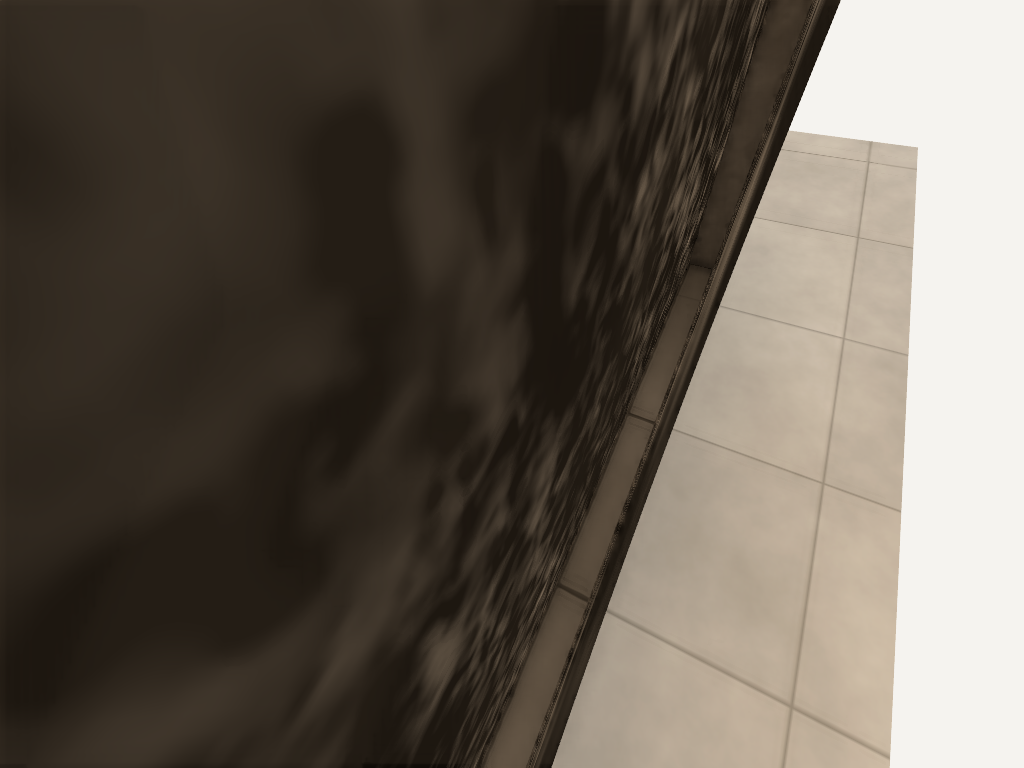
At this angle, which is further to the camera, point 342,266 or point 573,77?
point 573,77

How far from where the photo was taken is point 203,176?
0.146 feet

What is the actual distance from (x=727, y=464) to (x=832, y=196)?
2.499 ft

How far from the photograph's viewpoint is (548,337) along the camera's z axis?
0.573 ft

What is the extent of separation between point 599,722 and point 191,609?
0.608 metres

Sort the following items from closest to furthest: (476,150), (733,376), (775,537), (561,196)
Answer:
(476,150), (561,196), (775,537), (733,376)

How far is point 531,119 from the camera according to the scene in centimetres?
10.2

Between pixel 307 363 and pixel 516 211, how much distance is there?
0.069m

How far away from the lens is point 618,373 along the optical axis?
43.8 cm

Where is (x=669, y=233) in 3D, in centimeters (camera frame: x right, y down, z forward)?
(15.5, -14.8, 42.9)

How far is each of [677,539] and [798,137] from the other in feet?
3.743

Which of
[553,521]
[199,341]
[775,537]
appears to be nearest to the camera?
[199,341]

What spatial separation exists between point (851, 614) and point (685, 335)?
18.95 inches

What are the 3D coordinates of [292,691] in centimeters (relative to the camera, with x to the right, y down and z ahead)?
(-4.6, 6.5, 9.2)

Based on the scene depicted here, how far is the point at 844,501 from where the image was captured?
2.073 feet

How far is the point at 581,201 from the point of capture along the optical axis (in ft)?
0.508

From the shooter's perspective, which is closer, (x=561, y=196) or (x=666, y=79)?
(x=561, y=196)

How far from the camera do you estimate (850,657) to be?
531mm

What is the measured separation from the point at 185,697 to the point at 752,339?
898 millimetres

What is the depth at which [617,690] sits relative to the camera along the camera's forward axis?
1.754 feet

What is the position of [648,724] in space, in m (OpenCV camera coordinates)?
(0.161, 0.402, 0.514)

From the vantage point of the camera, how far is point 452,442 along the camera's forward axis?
12.4cm

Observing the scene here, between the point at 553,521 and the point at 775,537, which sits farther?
the point at 775,537
